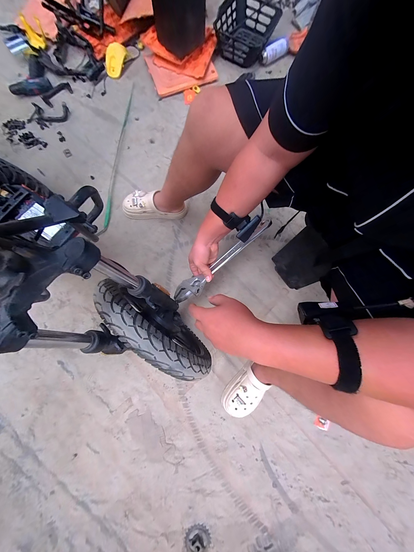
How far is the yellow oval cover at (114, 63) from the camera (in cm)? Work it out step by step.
Opposite edges: (118, 43), (110, 77)
True size ≈ 18.4 cm
Size in pixels = √((118 − 110)² + (77 − 43)²) = 35 px
Focal length ≈ 190 px
Distance from the camera = focal length × true size ÷ size in pixels = 190 × 18.4 ÷ 35 = 99.9 cm
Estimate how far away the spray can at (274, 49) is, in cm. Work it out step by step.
Opposite edges: (260, 60), (288, 42)
True size ≈ 17.7 cm
Size in pixels = √((288 − 260)² + (60 − 42)²) = 33 px
Distance from the camera = focal length × true size ÷ size in pixels = 190 × 17.7 ÷ 33 = 101.9 cm
